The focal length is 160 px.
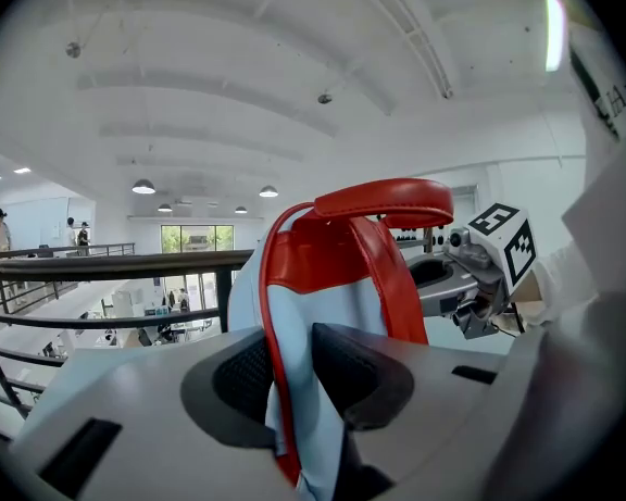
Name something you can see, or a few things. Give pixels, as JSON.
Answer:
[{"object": "red top handle", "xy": [383, 200]}]

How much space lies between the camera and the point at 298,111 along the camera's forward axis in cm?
299.0

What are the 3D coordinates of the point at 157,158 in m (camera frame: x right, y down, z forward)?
(-4.675, -2.794, 3.297)

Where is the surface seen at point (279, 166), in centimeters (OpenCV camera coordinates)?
(-117.1, -304.0, 545.1)

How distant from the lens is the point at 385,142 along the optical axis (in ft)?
10.927

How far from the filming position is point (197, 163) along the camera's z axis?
14.120ft

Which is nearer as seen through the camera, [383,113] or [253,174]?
[383,113]

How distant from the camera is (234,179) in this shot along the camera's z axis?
5.768m

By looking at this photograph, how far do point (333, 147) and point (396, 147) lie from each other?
1.888 meters

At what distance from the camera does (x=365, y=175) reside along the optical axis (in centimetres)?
405.5

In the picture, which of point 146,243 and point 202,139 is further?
point 146,243

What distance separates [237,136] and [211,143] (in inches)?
31.17

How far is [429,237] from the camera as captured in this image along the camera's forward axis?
8.843 feet

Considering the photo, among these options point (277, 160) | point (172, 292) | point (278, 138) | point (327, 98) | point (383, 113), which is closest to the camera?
point (327, 98)

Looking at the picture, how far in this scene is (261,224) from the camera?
8067mm

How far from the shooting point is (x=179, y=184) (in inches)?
200.62

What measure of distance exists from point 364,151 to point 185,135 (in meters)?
4.641

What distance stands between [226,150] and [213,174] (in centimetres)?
151.6
